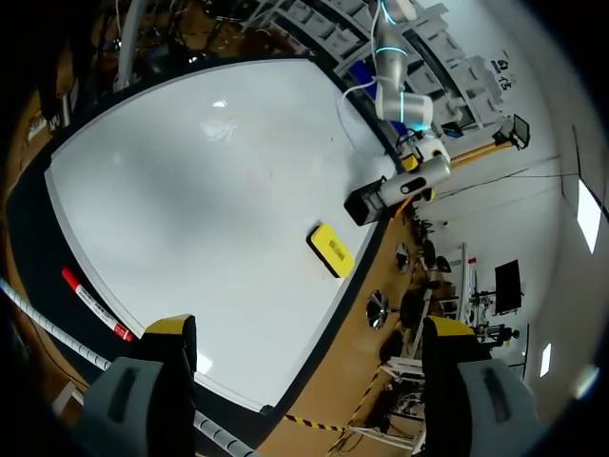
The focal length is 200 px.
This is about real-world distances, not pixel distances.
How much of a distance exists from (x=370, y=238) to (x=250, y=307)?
1.156 ft

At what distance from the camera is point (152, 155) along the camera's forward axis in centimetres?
22.5

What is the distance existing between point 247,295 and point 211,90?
409mm

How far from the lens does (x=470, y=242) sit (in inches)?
95.53

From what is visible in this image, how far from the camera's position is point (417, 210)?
2.666 metres

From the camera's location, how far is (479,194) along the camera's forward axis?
1.939 meters

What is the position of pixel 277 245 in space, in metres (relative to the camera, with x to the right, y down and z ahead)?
(-0.054, 0.020, 0.336)

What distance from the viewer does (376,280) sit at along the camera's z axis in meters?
1.789

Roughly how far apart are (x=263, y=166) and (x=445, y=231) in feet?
10.316

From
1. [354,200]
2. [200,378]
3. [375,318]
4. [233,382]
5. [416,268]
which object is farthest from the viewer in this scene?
[416,268]

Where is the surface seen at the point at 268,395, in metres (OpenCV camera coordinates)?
(-0.069, 0.274, 0.251)

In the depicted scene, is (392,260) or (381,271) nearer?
(381,271)

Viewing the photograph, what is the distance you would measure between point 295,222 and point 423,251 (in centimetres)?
197.9

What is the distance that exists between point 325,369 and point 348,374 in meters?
0.287

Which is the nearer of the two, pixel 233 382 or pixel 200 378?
pixel 200 378

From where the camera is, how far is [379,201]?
1.338ft

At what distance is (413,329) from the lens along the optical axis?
2.094m

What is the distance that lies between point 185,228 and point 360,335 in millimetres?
1652

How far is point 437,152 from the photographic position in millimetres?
364

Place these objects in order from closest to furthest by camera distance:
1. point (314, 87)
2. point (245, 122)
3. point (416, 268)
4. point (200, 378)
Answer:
point (200, 378)
point (245, 122)
point (314, 87)
point (416, 268)

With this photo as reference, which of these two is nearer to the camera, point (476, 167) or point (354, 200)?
point (354, 200)

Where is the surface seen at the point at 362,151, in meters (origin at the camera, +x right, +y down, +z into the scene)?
(0.169, -0.260, 0.592)

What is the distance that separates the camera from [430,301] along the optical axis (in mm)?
2443
